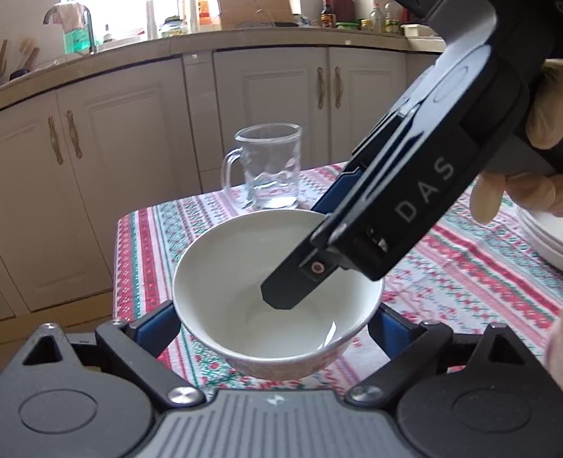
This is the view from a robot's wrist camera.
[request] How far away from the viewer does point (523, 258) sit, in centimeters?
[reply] Approx. 26.2 cm.
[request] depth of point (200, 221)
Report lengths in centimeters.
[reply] Approx. 38.2 cm.
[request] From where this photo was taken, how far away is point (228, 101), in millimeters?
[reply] Approx. 849 mm.
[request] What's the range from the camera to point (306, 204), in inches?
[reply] Approx. 15.7 in.
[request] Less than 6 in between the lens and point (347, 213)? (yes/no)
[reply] Yes.
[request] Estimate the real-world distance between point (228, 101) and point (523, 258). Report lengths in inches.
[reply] Approx. 32.5 in.
